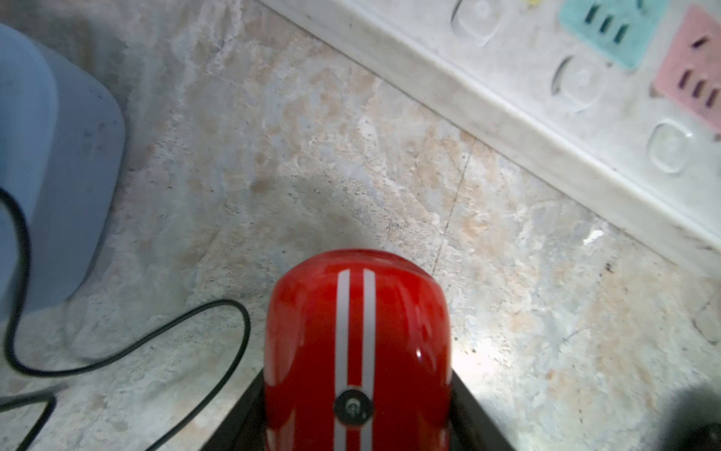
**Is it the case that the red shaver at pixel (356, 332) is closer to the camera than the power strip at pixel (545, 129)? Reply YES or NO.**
YES

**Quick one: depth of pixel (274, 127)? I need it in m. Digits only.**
0.112

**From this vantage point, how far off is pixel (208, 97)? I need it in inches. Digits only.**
4.3

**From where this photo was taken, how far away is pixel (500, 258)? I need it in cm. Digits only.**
11.9

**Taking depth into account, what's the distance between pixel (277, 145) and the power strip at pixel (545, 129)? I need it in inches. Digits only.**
4.2

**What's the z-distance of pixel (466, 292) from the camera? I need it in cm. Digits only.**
11.9

